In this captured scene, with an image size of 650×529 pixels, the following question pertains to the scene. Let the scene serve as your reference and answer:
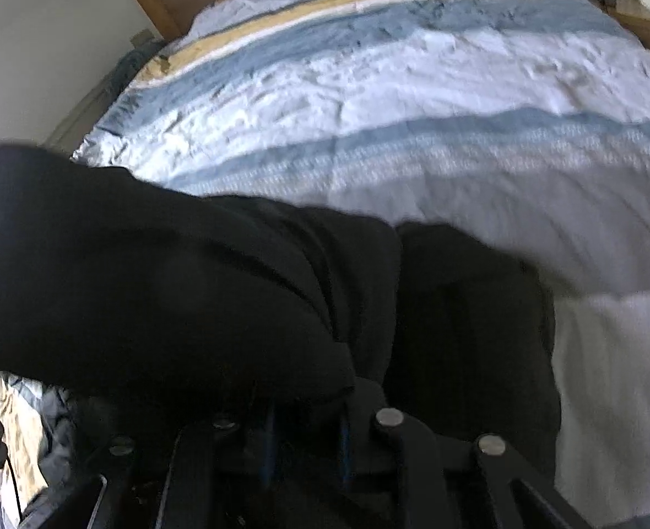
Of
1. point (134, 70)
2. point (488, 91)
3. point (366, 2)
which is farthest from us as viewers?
point (134, 70)

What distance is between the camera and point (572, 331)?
0.21 meters

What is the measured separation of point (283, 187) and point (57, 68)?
5.889 ft

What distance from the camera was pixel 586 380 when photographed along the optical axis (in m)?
0.18

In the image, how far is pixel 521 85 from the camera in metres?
0.37

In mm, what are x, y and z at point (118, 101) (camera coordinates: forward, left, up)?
(996, 767, 617)

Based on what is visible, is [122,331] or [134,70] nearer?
[122,331]

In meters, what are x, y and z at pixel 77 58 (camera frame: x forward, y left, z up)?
(1.234, 1.342, 1.146)

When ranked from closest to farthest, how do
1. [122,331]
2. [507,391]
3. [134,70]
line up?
[122,331]
[507,391]
[134,70]

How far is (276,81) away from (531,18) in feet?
1.97

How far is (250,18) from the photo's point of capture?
981 millimetres

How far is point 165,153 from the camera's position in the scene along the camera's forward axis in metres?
0.63

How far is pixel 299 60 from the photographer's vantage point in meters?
0.64

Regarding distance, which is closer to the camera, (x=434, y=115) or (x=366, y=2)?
(x=434, y=115)

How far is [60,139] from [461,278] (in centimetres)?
193.9

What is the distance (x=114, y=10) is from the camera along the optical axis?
3.976 ft

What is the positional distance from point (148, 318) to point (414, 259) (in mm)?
195

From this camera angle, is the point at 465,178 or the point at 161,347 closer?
the point at 161,347

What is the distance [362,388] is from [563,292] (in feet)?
0.74

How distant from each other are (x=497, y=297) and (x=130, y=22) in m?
2.13

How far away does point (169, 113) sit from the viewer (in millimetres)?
761

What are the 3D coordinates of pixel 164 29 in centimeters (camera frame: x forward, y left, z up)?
(131.0, 81.5, 123.3)

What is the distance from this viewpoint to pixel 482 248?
231mm
